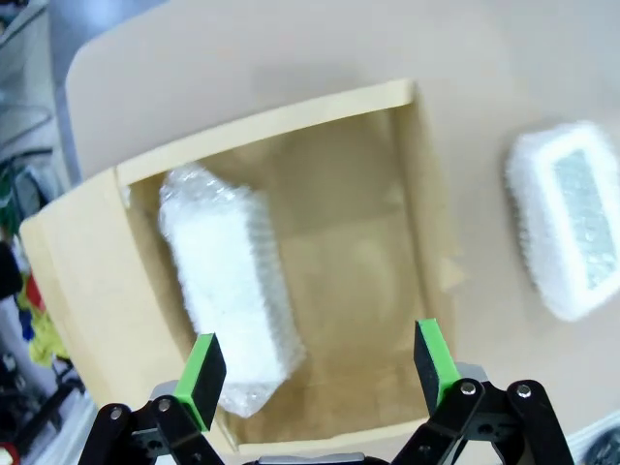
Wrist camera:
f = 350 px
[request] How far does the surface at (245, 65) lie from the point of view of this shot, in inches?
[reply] 10.0 inches
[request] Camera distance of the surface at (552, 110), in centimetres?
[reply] 24.4 centimetres
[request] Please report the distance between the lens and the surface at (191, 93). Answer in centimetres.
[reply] 26.2 centimetres
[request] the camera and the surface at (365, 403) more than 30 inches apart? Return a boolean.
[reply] false
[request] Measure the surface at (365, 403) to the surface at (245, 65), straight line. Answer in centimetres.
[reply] 29.5 centimetres
